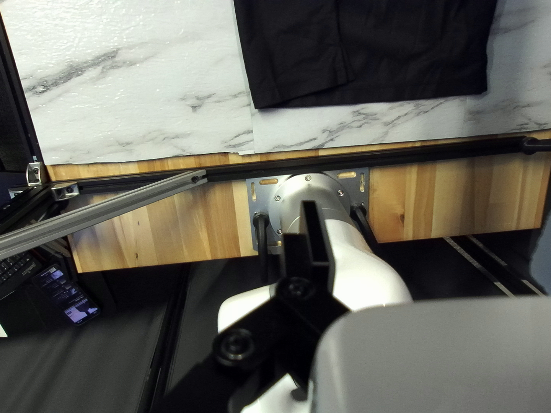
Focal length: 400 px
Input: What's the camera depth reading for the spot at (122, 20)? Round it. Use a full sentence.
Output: The camera is separated from the spot at (122, 20) by 51 cm.
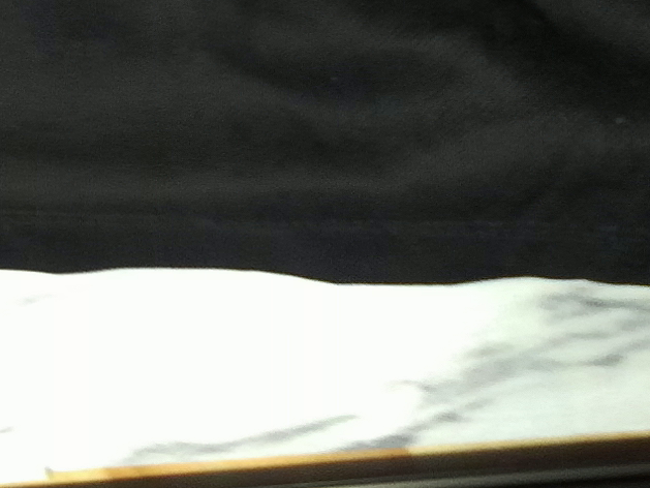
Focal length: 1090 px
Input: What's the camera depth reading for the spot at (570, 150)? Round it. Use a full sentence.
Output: The camera is separated from the spot at (570, 150) by 18 cm.
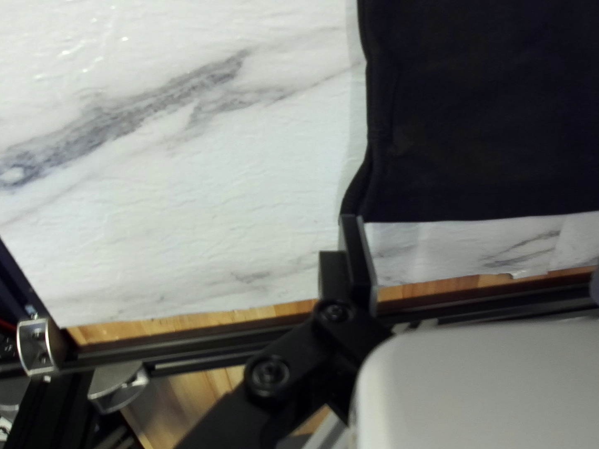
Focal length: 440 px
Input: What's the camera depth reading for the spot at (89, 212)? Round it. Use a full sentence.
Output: The camera is separated from the spot at (89, 212) by 22 cm.
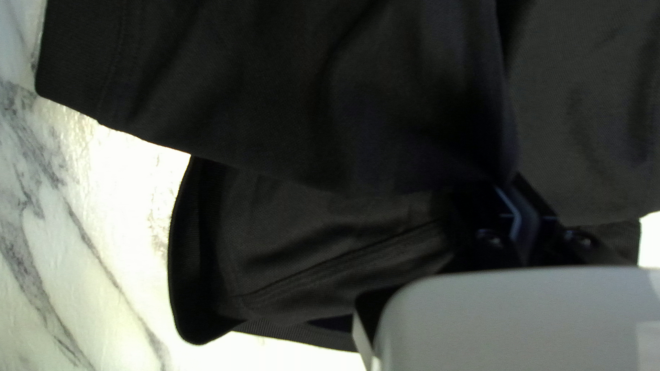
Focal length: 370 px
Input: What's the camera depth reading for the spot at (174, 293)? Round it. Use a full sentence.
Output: The camera is separated from the spot at (174, 293) by 20 cm.
